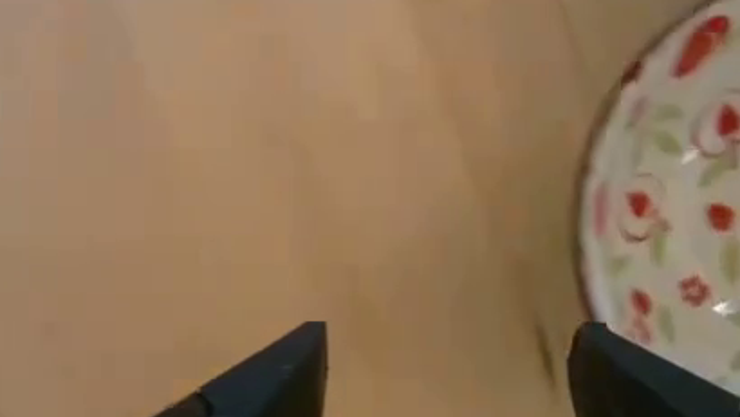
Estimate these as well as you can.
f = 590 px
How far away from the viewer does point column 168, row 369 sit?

approx. 0.20 m

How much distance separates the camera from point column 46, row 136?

approx. 0.21 m

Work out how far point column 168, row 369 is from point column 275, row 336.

approx. 0.04 m

